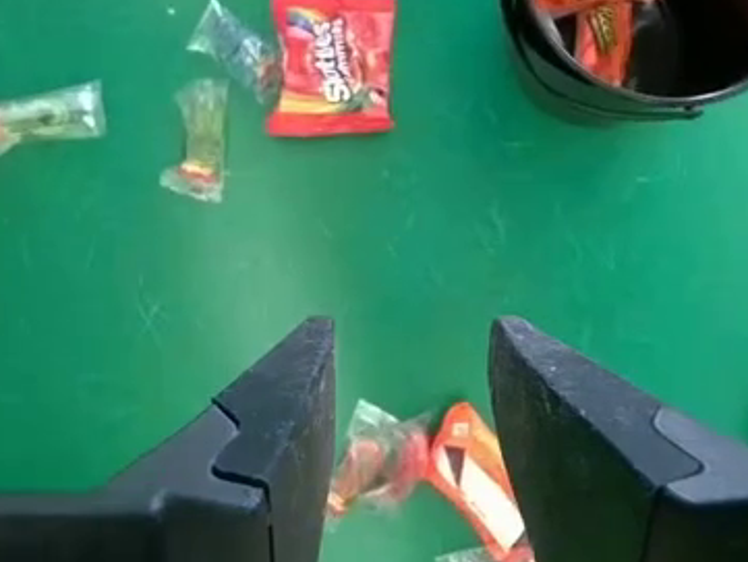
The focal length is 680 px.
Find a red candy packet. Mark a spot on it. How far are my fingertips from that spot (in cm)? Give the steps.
Where the fingertips would meet: at (428, 354), depth ≈ 10.9 cm
Red candy packet: at (334, 25), depth ≈ 42.6 cm
Forward = object depth − fingertip depth = 42.6 − 10.9 = 31.7 cm
Right of the fingertips ≈ -2.8 cm
Down from the fingertips ≈ -15.3 cm
Distance = √(forward² + right² + down²) = √(31.7² + (-2.8)² + (-15.3)²) = 35.3 cm
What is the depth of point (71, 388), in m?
0.42
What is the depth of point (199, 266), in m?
0.42
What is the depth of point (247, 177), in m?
0.43
